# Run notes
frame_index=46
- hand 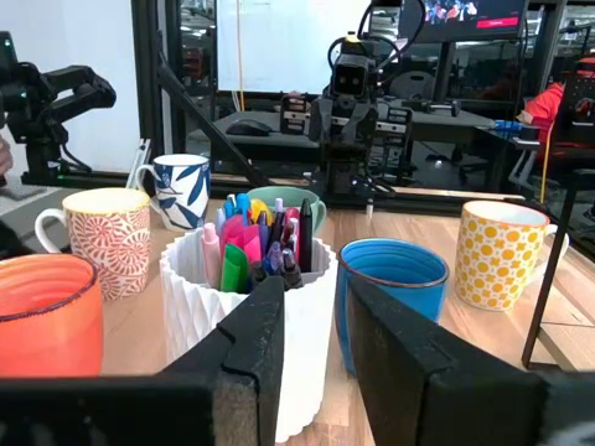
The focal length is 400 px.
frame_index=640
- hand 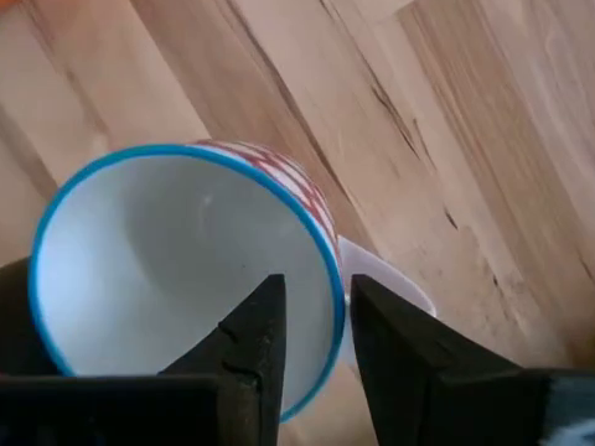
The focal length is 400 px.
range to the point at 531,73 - 176mm
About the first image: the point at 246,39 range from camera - 3017mm
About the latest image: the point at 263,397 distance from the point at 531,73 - 181mm
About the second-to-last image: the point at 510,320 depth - 440mm
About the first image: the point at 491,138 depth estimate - 2672mm
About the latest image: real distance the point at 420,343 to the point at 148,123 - 175mm
